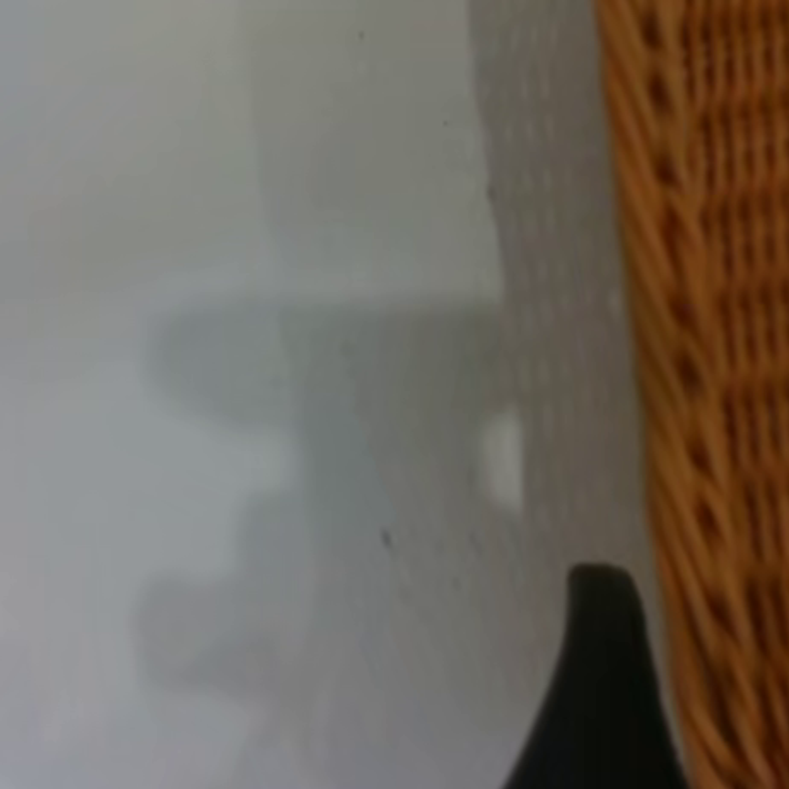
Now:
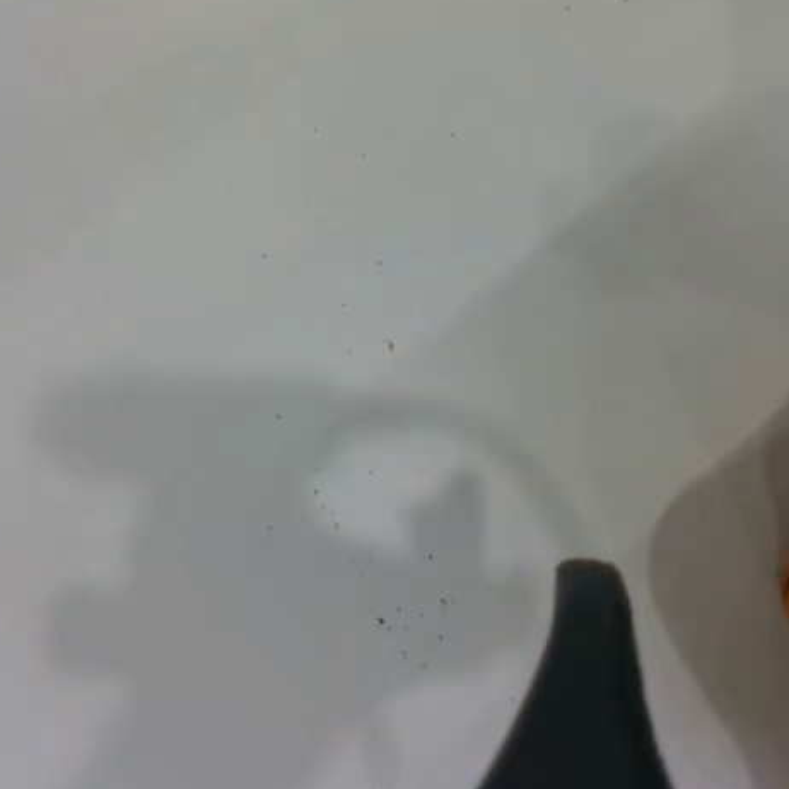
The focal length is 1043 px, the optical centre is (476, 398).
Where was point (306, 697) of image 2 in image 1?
[267, 573]
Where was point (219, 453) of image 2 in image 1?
[245, 243]
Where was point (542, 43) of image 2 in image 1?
out of view
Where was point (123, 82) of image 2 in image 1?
out of view
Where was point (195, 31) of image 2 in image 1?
out of view
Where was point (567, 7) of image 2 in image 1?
out of view
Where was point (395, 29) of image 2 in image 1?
out of view
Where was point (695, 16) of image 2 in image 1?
out of view
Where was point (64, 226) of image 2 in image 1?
out of view
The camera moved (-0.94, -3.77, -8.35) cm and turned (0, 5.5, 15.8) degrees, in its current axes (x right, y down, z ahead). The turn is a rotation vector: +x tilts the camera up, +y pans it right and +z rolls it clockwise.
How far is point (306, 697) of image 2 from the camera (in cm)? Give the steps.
In image 1: (267, 573)
Lens distortion: small
With the camera's turn undone = (267, 573) rotated by (0, -5.5, -15.8) degrees = (219, 642)
Parallax in x = 219 − 306 = -87 px
Pixels from centre = 219 − 476 = -257 px
Depth = (focal length × move right − pixels from centre × move ahead) / parallax = (1043 × (-0.94) − (-257) × (-8.35)) / (-87) = (-980.42 − 2145.95) / (-87) = -3126.37 / (-87) = 35.9 cm
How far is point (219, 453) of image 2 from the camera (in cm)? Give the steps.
In image 1: (245, 243)
Lens distortion: small
With the camera's turn undone = (245, 243) rotated by (0, -5.5, -15.8) degrees = (104, 323)
Parallax in y = 323 − 453 = -130 px
Pixels from centre = 323 − 398 = -75 px
Depth = (focal length × move down − pixels from centre × move ahead) / parallax = (1043 × (-3.77) − (-75) × (-8.35)) / (-130) = (-3932.11 − 626.25) / (-130) = -4558.36 / (-130) = 35.1 cm
